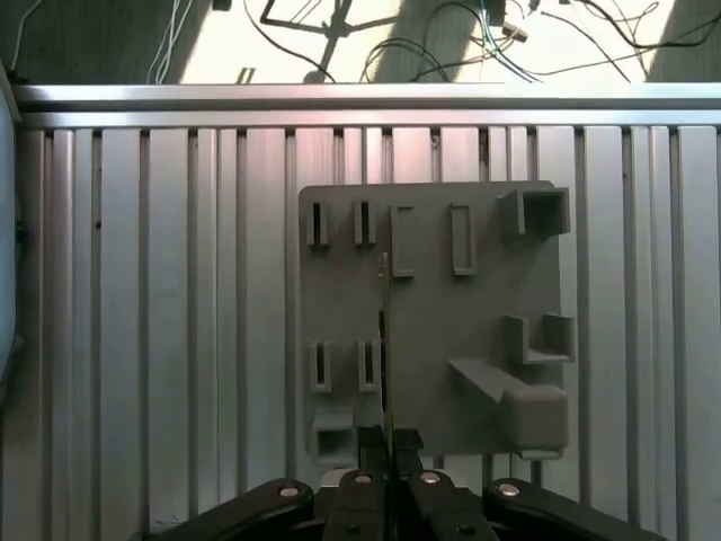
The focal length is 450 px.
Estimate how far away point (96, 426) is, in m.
0.35
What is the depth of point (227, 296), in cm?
35.9
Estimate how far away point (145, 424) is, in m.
0.36
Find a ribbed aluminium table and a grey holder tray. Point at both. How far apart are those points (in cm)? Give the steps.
Ribbed aluminium table: at (170, 339), depth ≈ 35.7 cm
Grey holder tray: at (473, 306), depth ≈ 35.2 cm
Offset across the image ≈ 24.3 cm
Depth offset = 35.7 - 35.2 = 0.5 cm
Straight-line distance = √(offset across the image² + depth offset²) = √(24.3² + 0.5²) = 24.3 cm
